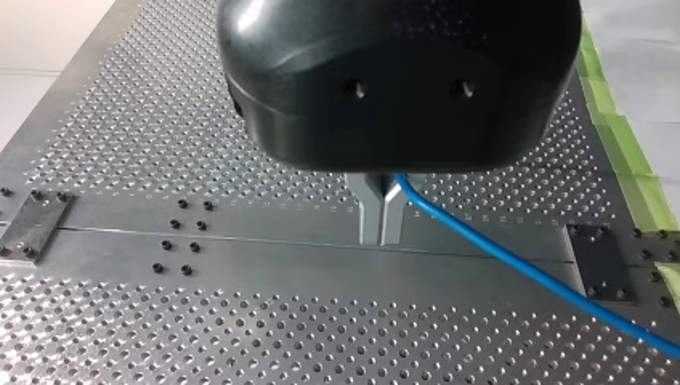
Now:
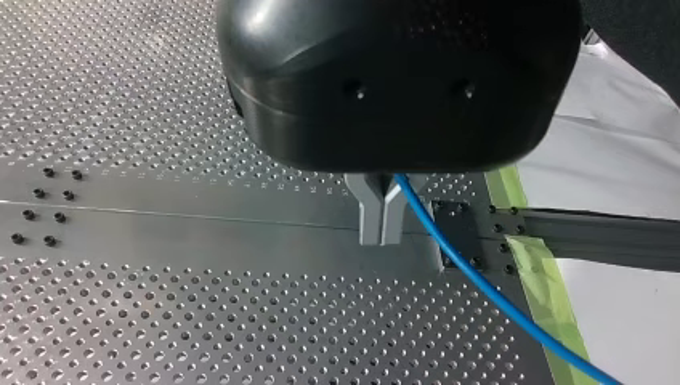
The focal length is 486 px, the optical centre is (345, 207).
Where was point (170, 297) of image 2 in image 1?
[300, 327]
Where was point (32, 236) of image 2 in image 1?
[171, 266]
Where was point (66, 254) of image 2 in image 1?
[202, 283]
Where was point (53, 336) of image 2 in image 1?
[193, 364]
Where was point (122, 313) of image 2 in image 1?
[256, 342]
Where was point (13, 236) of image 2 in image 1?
[154, 266]
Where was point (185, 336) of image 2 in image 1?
[316, 368]
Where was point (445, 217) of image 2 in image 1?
[583, 242]
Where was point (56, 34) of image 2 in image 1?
[182, 73]
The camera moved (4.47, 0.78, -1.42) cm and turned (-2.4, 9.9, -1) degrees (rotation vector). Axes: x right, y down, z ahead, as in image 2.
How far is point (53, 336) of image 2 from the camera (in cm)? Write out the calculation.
Same point in image 1: (193, 364)
Lens distortion: small
Corrected for the turn = (193, 364) rotated by (2.4, -9.9, 1) degrees = (94, 349)
Shift in x = 94 − 53 = 41 px
Pixels from centre = 94 − 345 = -251 px
Depth = (focal length × move right − pixels from centre × move ahead) / shift = (486 × 4.47 − (-251) × (-1.42)) / 41 = (2172.42 − 356.42) / 41 = 1816 / 41 = 44.3 cm
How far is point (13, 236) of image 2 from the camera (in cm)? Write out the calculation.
Same point in image 1: (154, 266)
Lens distortion: small
Corrected for the turn = (154, 266) rotated by (2.4, -9.9, 1) degrees = (49, 245)
Shift in x = 49 − 13 = 36 px
Pixels from centre = 49 − 345 = -296 px
Depth = (focal length × move right − pixels from centre × move ahead) / shift = (486 × 4.47 − (-296) × (-1.42)) / 36 = (2172.42 − 420.32) / 36 = 1752.1 / 36 = 48.7 cm
